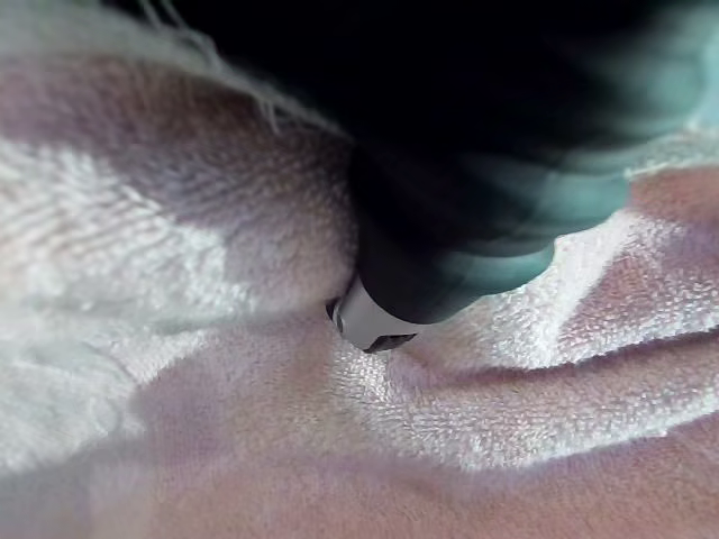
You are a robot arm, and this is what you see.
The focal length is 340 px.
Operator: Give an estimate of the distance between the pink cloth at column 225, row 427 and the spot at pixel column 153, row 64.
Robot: approx. 10.4 centimetres
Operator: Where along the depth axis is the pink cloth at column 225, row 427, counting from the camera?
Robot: approx. 11.4 centimetres
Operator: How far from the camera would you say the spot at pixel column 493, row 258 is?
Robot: approx. 6.9 centimetres
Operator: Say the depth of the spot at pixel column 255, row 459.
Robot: approx. 11.5 centimetres
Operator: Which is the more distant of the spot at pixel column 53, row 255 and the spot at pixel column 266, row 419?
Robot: the spot at pixel column 266, row 419
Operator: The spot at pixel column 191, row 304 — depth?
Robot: approx. 9.5 centimetres
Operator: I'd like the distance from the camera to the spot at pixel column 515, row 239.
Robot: approx. 6.4 centimetres
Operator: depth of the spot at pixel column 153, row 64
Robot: approx. 6.6 centimetres
